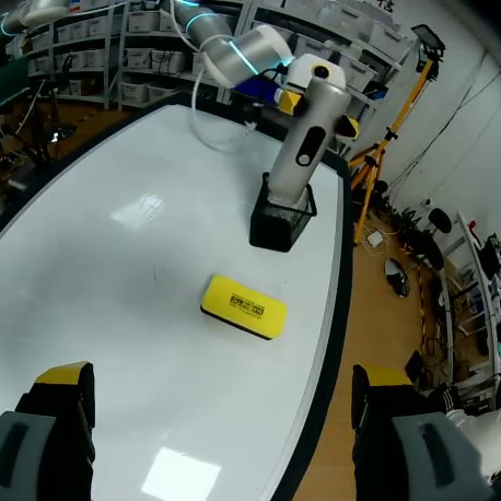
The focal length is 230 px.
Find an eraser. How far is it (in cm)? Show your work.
Pixel: (245, 307)
Edge pixels: (206, 290), (285, 325)
Span in pixels = √((285 - 206)² + (325 - 290)²) = 86 px
True span ≈ 11.3 cm
Depth = focal length × true span / span in pixels = 230 × 11.3 / 86 = 30.2 cm
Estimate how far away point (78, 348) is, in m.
0.237
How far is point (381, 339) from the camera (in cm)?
127.2
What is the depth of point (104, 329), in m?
0.258
